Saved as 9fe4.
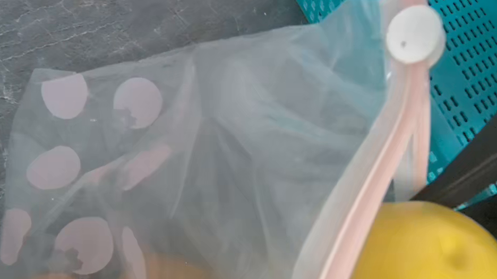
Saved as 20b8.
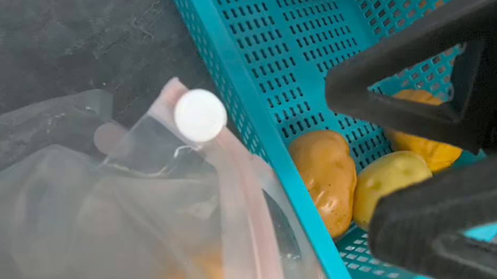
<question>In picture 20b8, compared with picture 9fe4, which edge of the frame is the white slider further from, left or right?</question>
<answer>right</answer>
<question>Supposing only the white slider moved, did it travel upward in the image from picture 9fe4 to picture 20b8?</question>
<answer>no</answer>
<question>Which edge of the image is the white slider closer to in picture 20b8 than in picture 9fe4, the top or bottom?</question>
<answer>bottom</answer>
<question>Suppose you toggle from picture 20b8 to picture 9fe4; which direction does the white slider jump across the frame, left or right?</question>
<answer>right</answer>
